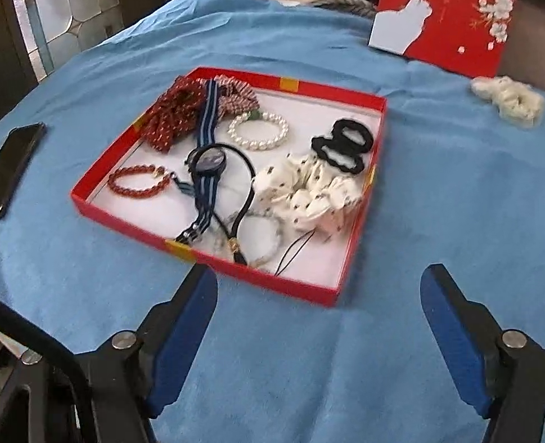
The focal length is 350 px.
* **farther object (point [244, 21] | point [302, 130]):** Point [244, 21]
* **lens-to-point [450, 114] distance:** 40.5 cm
* **point [448, 180] camera depth:** 33.2 cm
* **depth offset point [471, 61] relative to point [410, 220]:** 15.9 cm
* **camera depth of point [284, 273]:** 27.3 cm
